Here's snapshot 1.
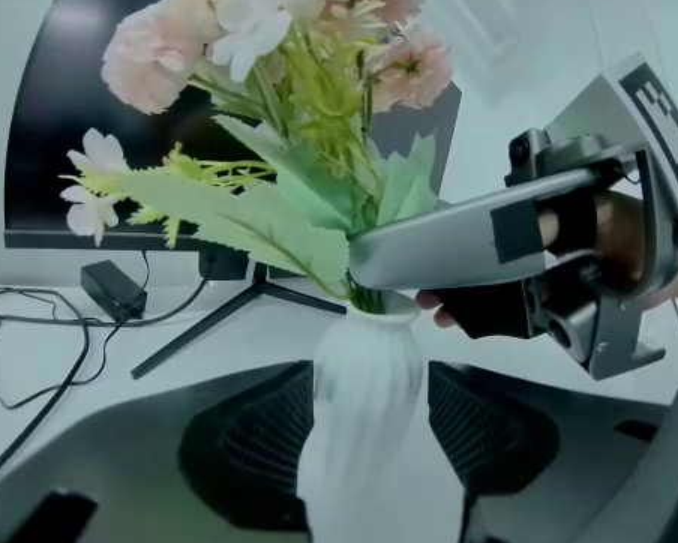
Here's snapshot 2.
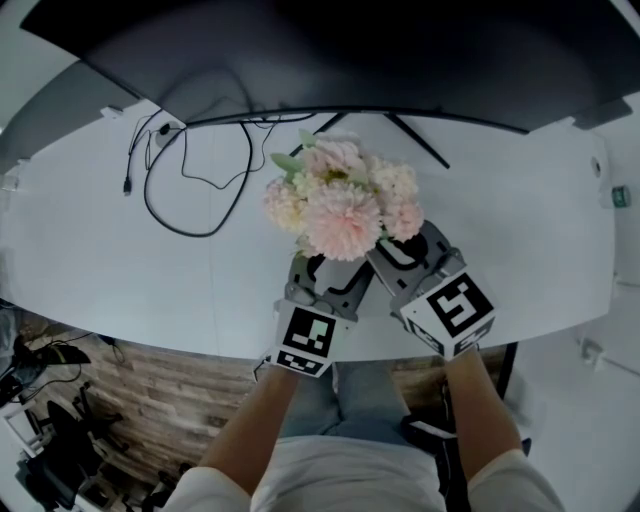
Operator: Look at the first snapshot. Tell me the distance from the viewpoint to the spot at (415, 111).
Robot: Depth: 298 mm.
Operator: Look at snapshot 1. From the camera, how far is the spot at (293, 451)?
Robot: I'd estimate 78 mm.
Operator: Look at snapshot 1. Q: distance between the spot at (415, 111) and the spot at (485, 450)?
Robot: I'd say 406 mm.
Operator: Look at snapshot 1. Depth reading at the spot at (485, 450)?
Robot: The depth is 54 mm.
